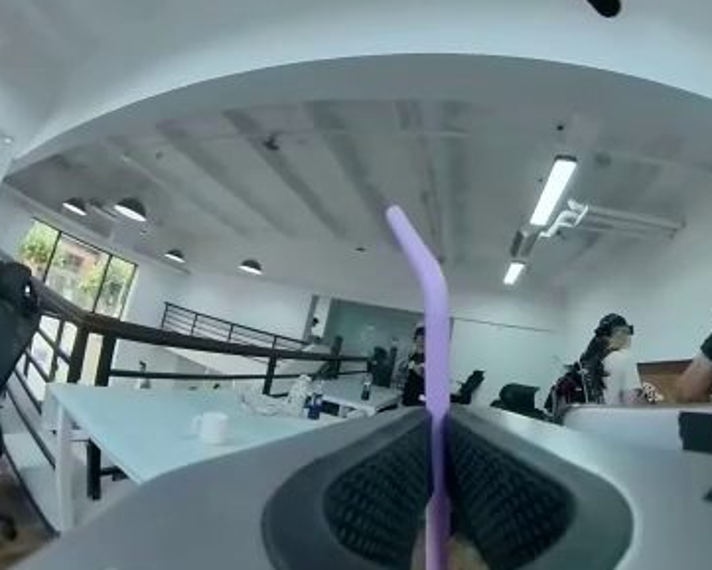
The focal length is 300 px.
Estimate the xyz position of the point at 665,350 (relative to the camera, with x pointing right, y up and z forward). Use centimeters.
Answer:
(307.5, -74.7, 197.2)

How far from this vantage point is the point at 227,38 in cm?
132.2

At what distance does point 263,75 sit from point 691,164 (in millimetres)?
3310

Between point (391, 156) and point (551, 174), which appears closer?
point (551, 174)

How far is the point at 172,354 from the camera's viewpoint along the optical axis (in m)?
8.208

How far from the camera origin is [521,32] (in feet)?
2.314

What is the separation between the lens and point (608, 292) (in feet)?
11.377

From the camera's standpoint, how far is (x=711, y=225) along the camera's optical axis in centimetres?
140.7

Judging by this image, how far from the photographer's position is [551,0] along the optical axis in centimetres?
65.8

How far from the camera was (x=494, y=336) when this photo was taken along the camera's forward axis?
5890 mm

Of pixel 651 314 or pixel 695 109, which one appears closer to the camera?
pixel 695 109

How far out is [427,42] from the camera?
0.835 meters

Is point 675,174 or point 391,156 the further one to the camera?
point 391,156

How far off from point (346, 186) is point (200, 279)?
5465 mm

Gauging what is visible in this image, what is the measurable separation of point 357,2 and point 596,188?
10.059 feet

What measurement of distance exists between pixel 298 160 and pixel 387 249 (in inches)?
125.03

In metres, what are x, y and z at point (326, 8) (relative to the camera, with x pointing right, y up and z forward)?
(-0.215, 1.260, 1.098)

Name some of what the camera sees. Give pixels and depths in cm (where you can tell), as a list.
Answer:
- straw (436, 344)
- small white cup (213, 427): 95.8 cm
- long white table (146, 430)
